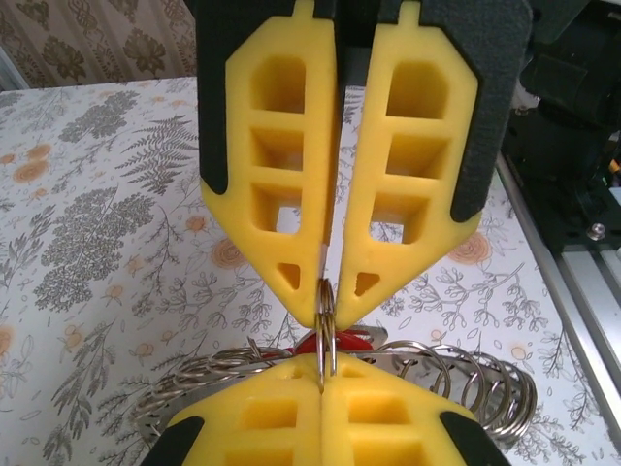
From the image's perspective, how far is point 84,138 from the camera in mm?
491

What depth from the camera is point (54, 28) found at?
58.8 centimetres

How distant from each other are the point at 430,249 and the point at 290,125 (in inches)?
1.44

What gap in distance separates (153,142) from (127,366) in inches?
11.59

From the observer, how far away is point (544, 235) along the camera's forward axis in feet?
1.039

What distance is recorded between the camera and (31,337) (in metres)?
0.301

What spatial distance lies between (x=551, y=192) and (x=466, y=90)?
13.07 inches

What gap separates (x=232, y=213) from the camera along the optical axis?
78 mm

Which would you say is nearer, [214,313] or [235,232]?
[235,232]

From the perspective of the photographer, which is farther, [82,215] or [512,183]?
[82,215]

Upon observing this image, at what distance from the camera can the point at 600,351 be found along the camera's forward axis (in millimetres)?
253

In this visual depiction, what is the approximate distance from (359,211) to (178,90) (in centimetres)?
56.1

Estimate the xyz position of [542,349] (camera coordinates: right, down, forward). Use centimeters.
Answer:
(15.7, 7.9, 25.7)

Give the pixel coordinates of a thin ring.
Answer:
(327, 325)

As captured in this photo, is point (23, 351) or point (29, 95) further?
point (29, 95)

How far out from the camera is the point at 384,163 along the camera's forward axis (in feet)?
0.235

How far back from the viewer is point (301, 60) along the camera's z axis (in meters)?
0.070

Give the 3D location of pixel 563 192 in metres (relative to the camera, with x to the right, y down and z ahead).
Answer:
(0.224, -0.037, 0.337)
